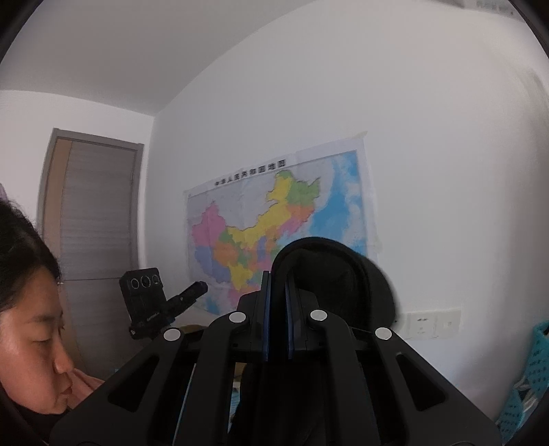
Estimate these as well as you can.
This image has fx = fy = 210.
[request] How much distance separates the camera from the spot at pixel x=357, y=49?
A) 23.9 inches
B) 14.1 inches
C) 40.8 inches
D) 69.5 inches
[reply] A
[request] distance the spot at pixel x=394, y=254 and the spot at pixel x=311, y=56
A) 50.9 inches
B) 75.3 inches
C) 34.5 inches
[reply] C
[request] Which lies at a shorter distance from the camera: the spot at pixel x=122, y=112 or the spot at pixel x=311, y=56?
A) the spot at pixel x=122, y=112
B) the spot at pixel x=311, y=56
[reply] B
[request] Work out how far the spot at pixel x=394, y=254 is from the camera's viewpoint.
A) 10.5 inches
B) 20.7 inches
C) 14.7 inches
D) 29.1 inches
[reply] B
[request] does the spot at pixel x=113, y=179 sit further than 40 inches away from the lens
A) No
B) Yes
[reply] B
